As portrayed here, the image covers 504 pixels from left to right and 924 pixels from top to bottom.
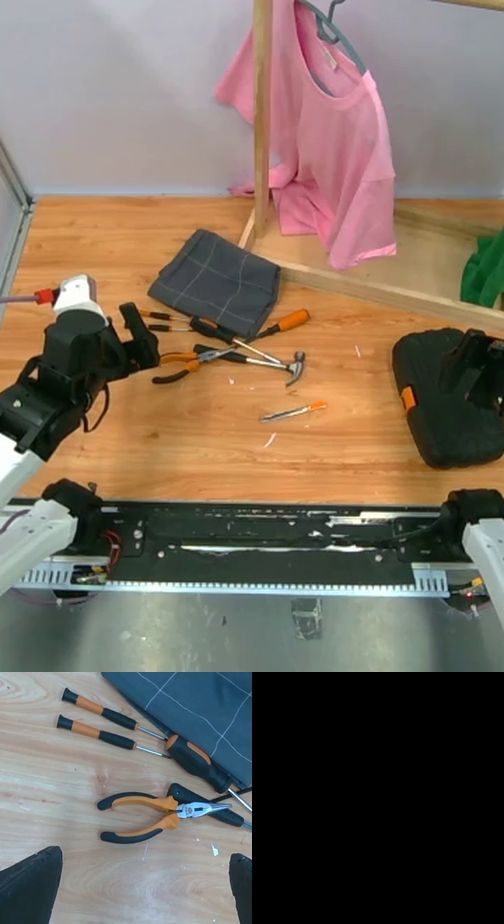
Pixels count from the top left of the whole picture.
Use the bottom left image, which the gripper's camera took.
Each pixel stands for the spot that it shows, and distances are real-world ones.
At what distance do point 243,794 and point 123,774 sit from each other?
0.558ft

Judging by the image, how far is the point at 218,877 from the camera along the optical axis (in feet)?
1.164

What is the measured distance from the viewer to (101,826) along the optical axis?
1.101 ft

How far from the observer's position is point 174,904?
335mm

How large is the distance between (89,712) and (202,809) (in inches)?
7.10

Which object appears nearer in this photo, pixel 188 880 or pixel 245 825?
pixel 188 880

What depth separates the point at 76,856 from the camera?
1.056ft

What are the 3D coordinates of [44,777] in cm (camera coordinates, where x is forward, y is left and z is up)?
(33.2, 9.1, 2.2)

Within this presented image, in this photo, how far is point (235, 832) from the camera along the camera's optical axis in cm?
37.4

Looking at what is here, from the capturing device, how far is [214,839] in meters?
0.365

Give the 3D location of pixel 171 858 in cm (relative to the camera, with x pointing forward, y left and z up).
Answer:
(34.6, -5.5, -7.4)

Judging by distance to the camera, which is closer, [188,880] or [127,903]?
[127,903]

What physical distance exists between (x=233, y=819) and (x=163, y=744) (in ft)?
0.432

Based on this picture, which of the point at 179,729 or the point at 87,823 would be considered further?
the point at 179,729

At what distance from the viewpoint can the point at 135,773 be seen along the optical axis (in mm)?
359

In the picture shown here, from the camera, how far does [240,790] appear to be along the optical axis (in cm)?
38.8

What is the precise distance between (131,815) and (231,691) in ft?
0.698
